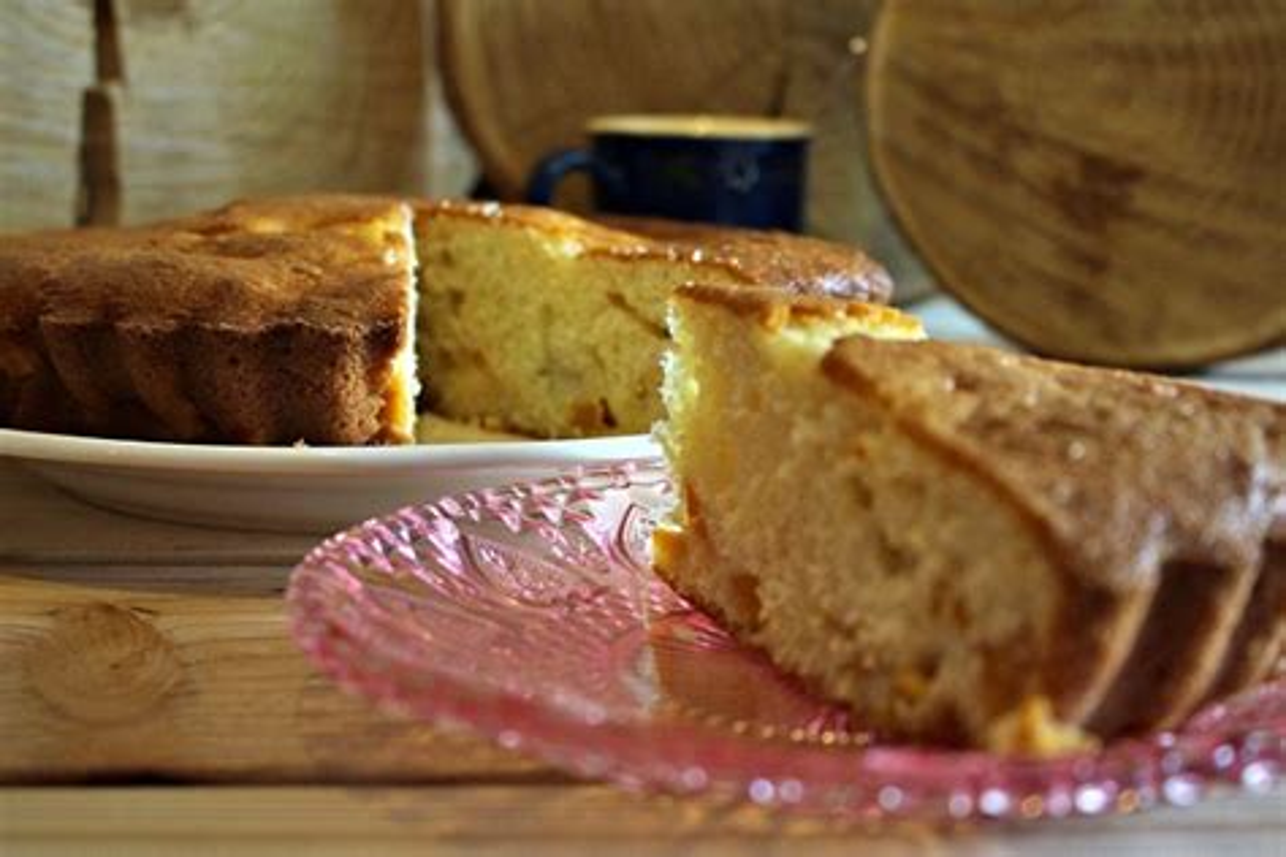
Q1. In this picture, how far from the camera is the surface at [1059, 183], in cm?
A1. The depth is 90.6 cm.

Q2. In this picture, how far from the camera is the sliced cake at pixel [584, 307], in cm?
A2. The depth is 78.3 cm.

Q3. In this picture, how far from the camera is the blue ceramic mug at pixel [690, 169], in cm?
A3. The depth is 88.7 cm.

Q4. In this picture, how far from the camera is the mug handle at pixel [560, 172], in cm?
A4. The depth is 91.0 cm.

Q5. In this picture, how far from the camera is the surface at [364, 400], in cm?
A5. The depth is 68.2 cm.

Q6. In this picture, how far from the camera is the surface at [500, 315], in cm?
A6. The depth is 80.3 cm.

